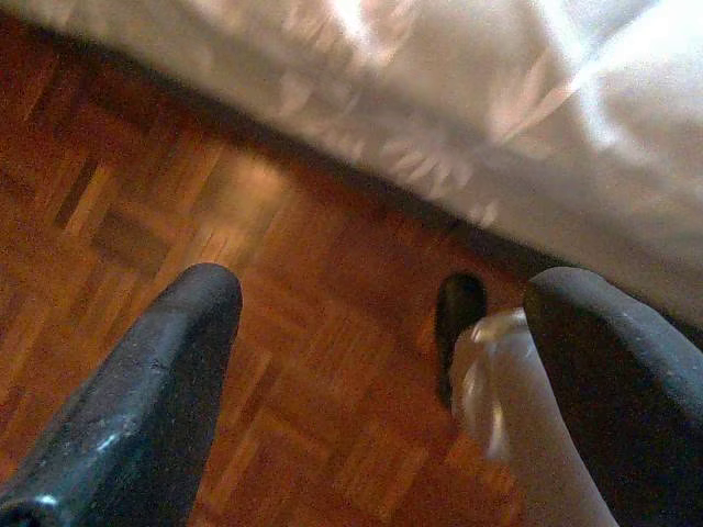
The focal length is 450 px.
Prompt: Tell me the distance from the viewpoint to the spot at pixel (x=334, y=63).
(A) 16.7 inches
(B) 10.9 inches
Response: (B)

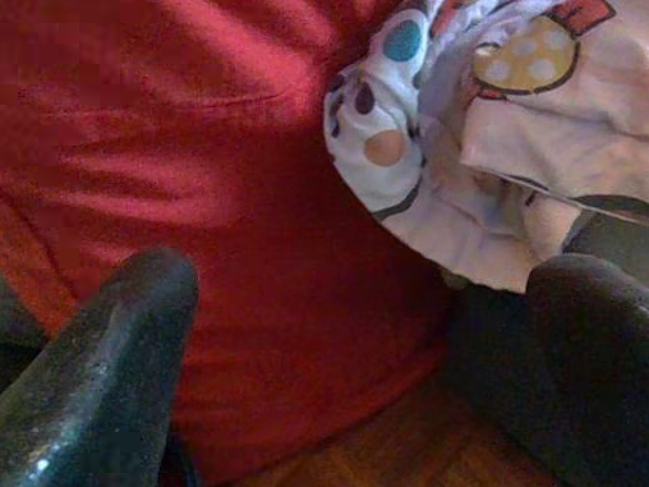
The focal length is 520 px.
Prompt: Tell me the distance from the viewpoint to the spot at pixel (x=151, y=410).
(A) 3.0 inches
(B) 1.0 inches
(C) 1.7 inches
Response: (A)

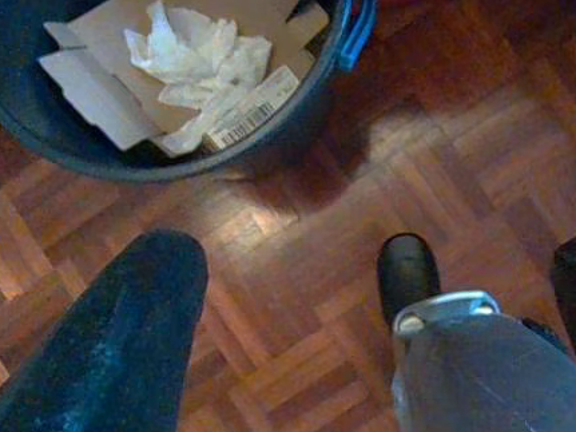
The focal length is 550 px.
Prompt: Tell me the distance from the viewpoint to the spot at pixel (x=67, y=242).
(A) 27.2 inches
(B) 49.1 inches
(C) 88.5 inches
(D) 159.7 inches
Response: (A)

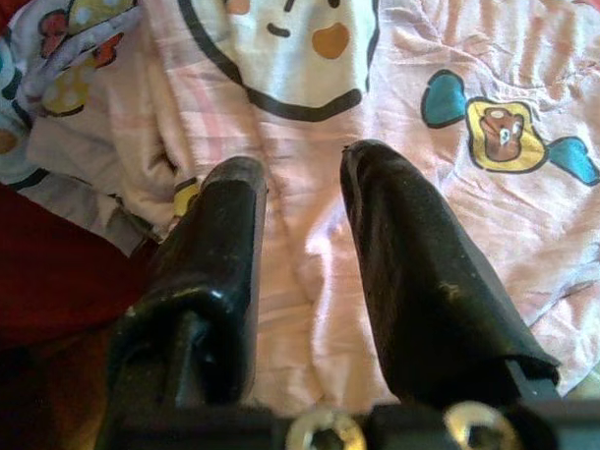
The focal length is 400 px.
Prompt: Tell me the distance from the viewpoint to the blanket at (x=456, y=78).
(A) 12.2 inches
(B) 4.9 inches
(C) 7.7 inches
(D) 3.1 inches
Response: (A)

